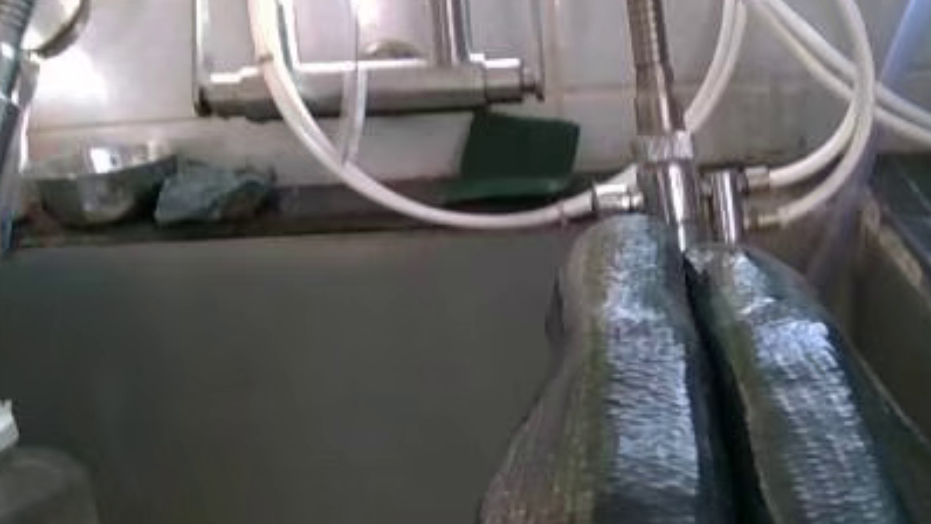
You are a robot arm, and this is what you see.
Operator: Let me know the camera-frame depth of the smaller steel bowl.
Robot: 20.6in
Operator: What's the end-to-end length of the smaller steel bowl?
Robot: 3.0in
